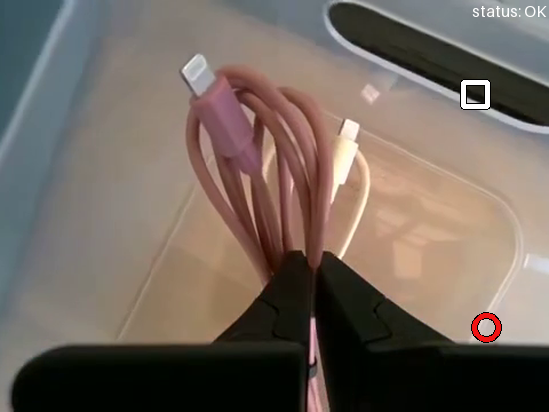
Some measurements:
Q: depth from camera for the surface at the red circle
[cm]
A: 13
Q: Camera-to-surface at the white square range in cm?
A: 13
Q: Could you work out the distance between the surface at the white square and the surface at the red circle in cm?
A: 8
